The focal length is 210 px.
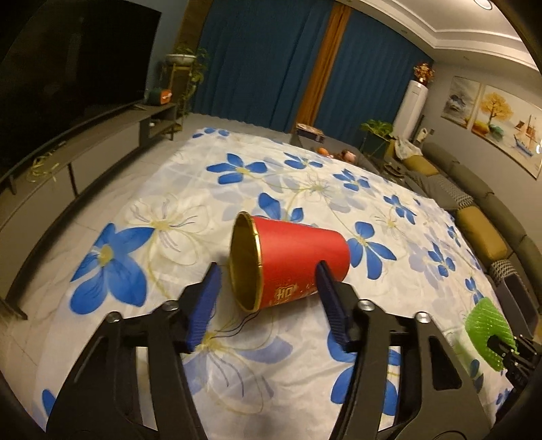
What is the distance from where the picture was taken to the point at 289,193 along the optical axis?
0.299 m

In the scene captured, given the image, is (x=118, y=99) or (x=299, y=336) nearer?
(x=299, y=336)

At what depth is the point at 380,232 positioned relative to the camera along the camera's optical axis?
289 mm

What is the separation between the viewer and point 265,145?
1.410 ft

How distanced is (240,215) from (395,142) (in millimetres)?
2944

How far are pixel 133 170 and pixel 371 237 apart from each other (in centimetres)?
153.2

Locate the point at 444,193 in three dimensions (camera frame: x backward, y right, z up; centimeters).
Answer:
(-146.3, 172.1, 21.8)

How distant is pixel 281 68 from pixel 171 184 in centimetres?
300.8

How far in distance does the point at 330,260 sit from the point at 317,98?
3.157 m

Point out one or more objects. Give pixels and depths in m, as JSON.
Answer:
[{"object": "red paper cup", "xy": [298, 257], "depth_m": 0.130}]

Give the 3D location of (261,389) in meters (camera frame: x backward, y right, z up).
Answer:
(-0.100, -0.005, -0.114)

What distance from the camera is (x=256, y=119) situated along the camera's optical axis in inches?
113.55

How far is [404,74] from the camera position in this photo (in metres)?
2.192

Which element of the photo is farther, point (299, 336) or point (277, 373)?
point (299, 336)

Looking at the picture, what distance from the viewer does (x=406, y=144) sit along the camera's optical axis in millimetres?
2197

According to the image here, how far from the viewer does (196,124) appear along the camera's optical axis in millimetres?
2325

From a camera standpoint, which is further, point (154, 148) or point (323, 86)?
point (323, 86)

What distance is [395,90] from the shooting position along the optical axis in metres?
2.406
